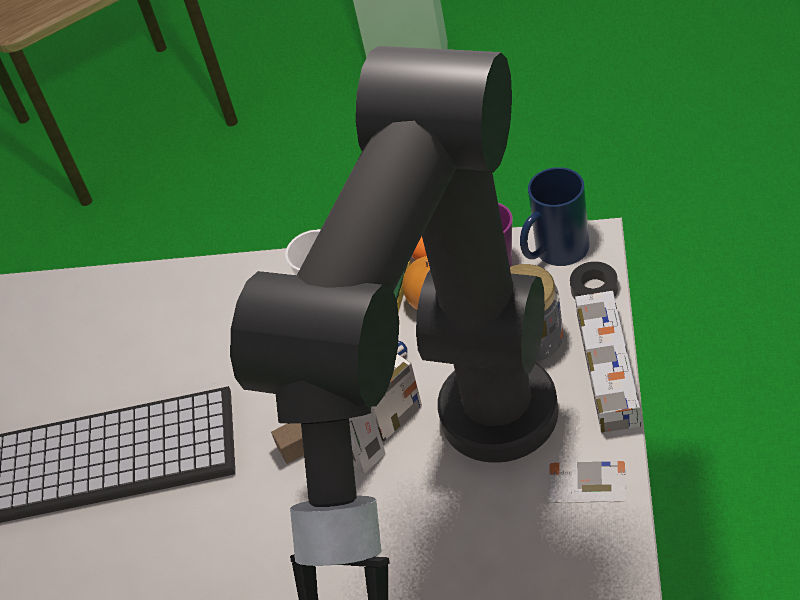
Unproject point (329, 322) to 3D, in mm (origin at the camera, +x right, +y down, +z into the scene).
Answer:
(-59, 19, 1130)

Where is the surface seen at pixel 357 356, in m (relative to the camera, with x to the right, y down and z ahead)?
(-0.035, 0.047, 1.120)

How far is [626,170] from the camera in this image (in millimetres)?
2793

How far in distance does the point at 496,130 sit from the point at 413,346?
0.534 meters

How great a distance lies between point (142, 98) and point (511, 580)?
206.4 cm

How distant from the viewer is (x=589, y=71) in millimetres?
3020

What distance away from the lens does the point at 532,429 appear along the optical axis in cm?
155.2

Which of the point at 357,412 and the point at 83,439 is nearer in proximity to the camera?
the point at 357,412

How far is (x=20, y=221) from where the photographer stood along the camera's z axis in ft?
9.855

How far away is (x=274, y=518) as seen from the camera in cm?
157.2

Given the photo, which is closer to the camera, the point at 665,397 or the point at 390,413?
the point at 390,413

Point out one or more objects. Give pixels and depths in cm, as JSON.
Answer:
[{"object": "box", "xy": [608, 362], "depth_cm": 159.3}, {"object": "mug", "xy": [557, 222], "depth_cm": 169.8}]

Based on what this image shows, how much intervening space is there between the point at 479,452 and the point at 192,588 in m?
0.362

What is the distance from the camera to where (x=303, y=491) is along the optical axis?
5.218ft

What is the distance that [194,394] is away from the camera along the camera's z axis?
169.9 cm

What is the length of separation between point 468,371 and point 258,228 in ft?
4.703

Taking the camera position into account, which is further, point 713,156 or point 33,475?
point 713,156

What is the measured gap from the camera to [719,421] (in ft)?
7.699
